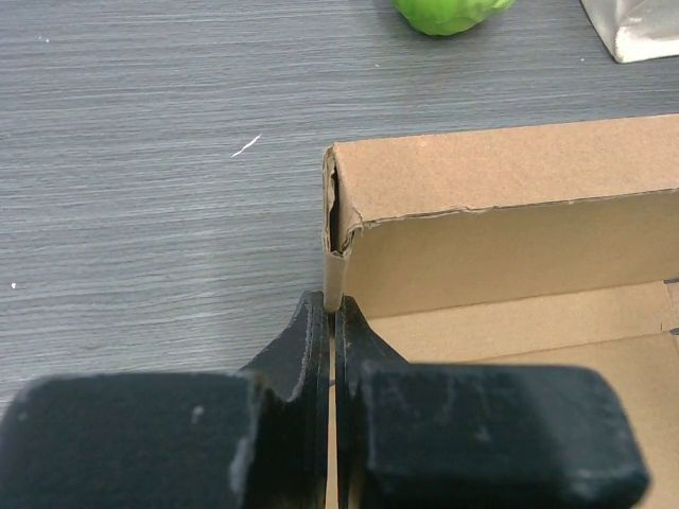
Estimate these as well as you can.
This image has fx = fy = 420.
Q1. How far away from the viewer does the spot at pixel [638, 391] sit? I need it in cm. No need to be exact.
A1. 22

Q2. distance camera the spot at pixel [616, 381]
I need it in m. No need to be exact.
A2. 0.22

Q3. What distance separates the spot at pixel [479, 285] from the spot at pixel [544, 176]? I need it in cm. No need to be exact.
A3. 10

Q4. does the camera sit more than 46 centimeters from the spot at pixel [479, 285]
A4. no

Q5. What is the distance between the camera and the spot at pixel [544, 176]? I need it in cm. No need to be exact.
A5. 11

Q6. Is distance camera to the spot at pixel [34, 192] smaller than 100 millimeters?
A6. no

